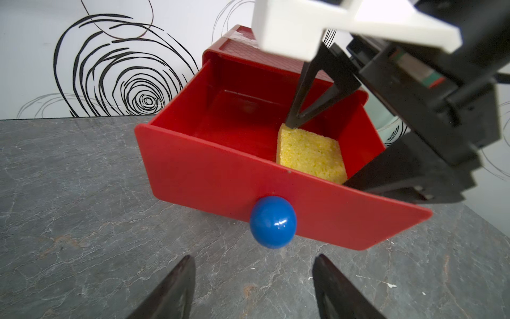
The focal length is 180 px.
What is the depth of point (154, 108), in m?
0.50
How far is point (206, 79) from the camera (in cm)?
20.4
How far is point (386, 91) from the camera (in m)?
0.10
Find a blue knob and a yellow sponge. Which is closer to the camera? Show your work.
Blue knob: pixel (273, 221), depth: about 9.8 cm
Yellow sponge: pixel (307, 152), depth: about 19.1 cm
Depths: 9.8 < 19.1
Answer: blue knob
